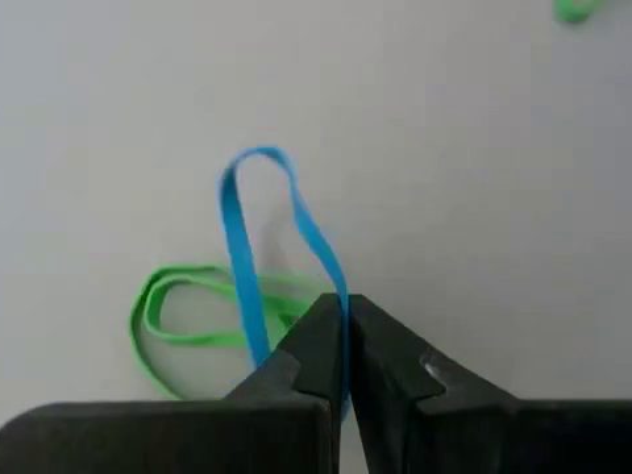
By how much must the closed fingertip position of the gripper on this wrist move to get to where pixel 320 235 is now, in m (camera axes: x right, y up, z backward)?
(-0.005, 0.021, -0.043)

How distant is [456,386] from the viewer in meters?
0.062

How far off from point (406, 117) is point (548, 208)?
2.44 inches

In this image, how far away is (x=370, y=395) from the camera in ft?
0.257

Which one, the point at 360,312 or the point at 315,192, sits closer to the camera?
the point at 360,312

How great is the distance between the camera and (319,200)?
156mm

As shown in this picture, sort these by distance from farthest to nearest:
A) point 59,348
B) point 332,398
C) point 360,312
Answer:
point 59,348
point 360,312
point 332,398

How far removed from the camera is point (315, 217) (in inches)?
6.10

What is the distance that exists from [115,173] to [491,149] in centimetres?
14.0

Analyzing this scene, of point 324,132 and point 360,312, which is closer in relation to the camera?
point 360,312

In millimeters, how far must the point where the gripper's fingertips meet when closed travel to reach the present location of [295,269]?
45

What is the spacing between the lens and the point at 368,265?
152 mm

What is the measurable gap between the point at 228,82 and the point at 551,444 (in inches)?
6.21

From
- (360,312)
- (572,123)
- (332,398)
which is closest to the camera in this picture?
(332,398)

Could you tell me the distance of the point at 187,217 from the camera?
0.153 metres

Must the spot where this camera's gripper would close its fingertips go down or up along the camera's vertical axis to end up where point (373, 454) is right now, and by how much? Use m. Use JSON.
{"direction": "down", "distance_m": 0.020}

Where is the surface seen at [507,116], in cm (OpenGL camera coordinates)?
(7.3, 4.6, -16.4)

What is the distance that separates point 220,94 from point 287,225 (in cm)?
5.7

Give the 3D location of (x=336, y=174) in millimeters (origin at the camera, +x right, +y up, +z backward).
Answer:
(7, 23, -158)

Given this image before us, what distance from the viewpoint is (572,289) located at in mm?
154

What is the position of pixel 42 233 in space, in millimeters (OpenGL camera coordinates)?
(-99, 1, -151)

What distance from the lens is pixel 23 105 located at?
159 millimetres

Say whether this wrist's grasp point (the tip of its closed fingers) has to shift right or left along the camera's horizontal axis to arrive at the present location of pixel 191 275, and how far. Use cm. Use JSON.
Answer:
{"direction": "left", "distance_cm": 5.0}

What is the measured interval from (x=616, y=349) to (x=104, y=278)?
182 millimetres

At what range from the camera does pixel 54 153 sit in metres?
0.156

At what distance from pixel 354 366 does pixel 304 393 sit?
3.2 cm
